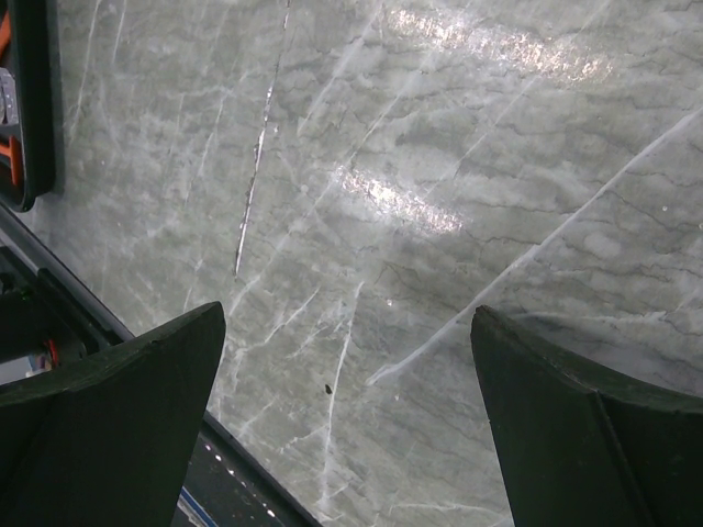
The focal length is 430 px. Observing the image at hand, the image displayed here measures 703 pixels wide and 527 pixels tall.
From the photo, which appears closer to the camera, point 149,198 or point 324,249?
point 324,249

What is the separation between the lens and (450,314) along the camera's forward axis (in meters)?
0.169

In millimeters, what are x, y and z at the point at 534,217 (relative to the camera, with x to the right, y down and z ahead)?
(58, -14, 144)

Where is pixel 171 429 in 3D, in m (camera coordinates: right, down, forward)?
(-0.048, 0.043, 0.110)

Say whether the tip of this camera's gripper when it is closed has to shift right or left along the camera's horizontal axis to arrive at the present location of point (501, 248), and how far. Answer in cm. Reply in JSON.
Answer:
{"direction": "right", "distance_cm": 5.5}

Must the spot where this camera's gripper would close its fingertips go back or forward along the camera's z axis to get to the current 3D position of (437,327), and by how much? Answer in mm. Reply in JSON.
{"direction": "forward", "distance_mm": 24}

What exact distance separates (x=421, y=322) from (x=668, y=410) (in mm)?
118

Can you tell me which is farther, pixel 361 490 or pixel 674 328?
pixel 361 490

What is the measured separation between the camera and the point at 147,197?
27.8 centimetres

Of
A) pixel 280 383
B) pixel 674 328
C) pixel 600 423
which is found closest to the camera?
pixel 600 423

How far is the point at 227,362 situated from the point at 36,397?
20.0cm

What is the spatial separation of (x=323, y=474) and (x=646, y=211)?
19.8 cm

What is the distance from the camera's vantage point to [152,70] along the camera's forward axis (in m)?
0.249

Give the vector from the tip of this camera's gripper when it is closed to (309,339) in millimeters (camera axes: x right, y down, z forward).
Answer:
(-20, 21, 68)

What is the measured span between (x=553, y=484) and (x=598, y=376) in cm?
2.3

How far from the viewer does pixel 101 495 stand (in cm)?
8.2

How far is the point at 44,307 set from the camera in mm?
396

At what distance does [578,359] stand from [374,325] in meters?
0.106

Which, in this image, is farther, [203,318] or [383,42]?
[383,42]

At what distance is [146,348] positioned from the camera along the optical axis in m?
0.101

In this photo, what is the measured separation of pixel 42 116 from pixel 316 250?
274 millimetres

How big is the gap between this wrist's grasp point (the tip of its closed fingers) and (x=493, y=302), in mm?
55

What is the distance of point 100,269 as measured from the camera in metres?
0.340

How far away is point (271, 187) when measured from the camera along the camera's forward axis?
8.31 inches

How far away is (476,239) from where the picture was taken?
6.17 inches

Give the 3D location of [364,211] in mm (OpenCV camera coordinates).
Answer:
(2, -21, 182)

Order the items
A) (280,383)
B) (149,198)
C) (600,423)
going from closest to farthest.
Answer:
(600,423), (280,383), (149,198)
